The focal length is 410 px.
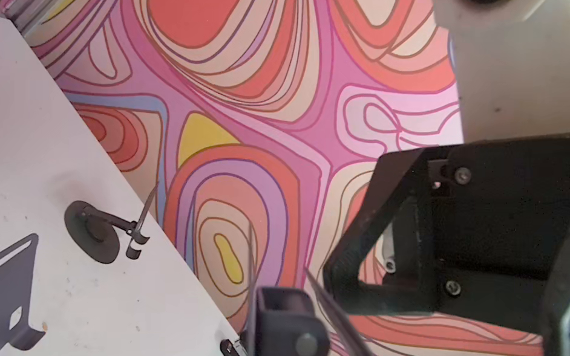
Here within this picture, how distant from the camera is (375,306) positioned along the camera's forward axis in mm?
164

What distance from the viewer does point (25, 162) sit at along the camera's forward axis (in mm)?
451

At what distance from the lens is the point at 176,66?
677mm

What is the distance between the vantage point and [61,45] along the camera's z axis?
0.681m

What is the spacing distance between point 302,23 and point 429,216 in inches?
21.12

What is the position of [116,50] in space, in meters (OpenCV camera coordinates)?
(-0.289, -0.202, 0.678)

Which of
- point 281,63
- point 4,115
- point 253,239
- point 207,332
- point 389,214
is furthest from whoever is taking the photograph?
point 253,239

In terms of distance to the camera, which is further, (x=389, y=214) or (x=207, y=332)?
(x=207, y=332)

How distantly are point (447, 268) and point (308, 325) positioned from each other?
13.0 cm

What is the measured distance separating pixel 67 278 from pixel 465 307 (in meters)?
0.380

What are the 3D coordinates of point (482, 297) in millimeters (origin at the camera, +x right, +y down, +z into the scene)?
(81, 47, 176)

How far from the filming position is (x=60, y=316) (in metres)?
0.364

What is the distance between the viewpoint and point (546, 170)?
0.532 ft

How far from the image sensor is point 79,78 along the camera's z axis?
27.05 inches

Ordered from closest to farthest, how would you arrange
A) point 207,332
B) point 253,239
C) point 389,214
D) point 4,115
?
point 389,214 < point 4,115 < point 207,332 < point 253,239

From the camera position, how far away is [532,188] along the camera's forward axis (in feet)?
0.543

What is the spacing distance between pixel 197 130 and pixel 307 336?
0.645 meters

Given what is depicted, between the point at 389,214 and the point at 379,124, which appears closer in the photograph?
the point at 389,214

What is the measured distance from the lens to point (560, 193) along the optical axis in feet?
0.526

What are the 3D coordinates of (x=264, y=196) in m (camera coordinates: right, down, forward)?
(-0.039, 0.031, 0.698)

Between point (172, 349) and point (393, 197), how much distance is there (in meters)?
0.420

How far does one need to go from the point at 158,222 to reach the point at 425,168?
2.025ft

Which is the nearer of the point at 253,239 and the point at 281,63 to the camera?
the point at 281,63
